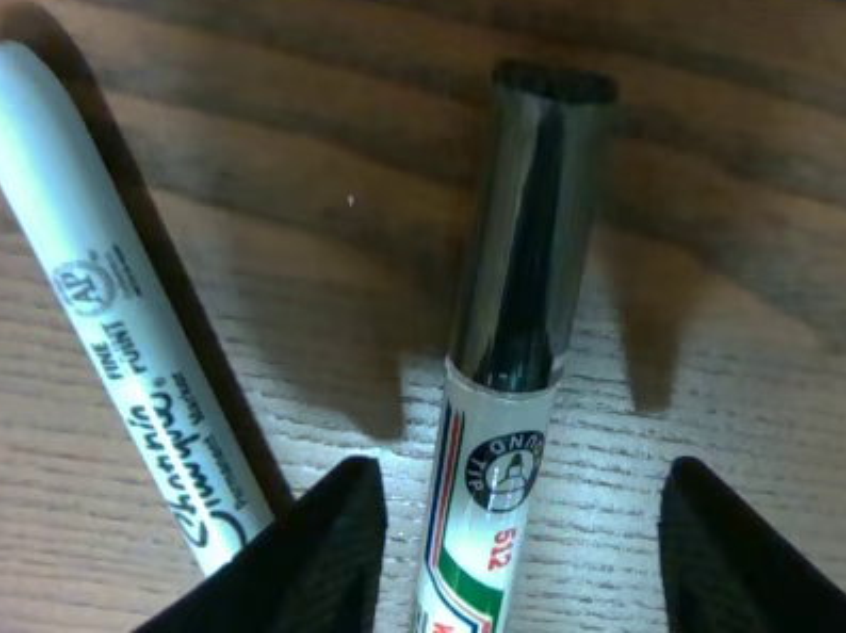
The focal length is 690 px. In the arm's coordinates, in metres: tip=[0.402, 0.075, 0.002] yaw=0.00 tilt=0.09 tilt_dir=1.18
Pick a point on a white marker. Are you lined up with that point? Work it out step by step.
White marker: pixel (26, 122)
Going straight down, the gripper lands at: (509, 495)
Gap right in the image ≈ -0.055 m
Gap up in the image ≈ 0.051 m
Image right, in the arm's axes = (cos(yaw), sin(yaw)) = (cos(0.00), sin(0.00)) = (1.000, 0.000)
Image up, in the arm's axes = (-sin(yaw), cos(yaw)) = (0.000, 1.000)
Move = gap right × image right + gap up × image up = -0.055 × (1.000, 0.000) + 0.051 × (0.000, 1.000) = (-0.055, 0.051) m
New position = tip + move = (0.402, 0.075) + (-0.055, 0.051) = (0.347, 0.126) m
Length of the move = √((-0.055)² + 0.051²) = 0.075 m
Lined up (within 0.02 m)? 0.075 ≥ 0.02, so no
